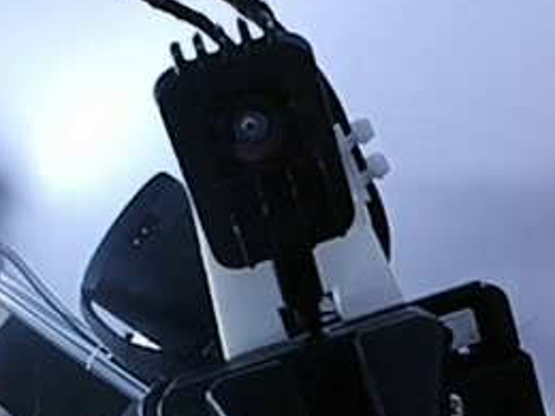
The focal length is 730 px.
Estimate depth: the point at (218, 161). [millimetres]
162mm
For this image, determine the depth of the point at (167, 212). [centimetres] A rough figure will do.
25cm
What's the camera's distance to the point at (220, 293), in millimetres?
189mm
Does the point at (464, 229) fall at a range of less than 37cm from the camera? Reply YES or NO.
NO
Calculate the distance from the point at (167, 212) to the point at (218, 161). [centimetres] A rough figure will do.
10cm
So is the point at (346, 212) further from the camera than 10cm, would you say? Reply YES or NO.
YES
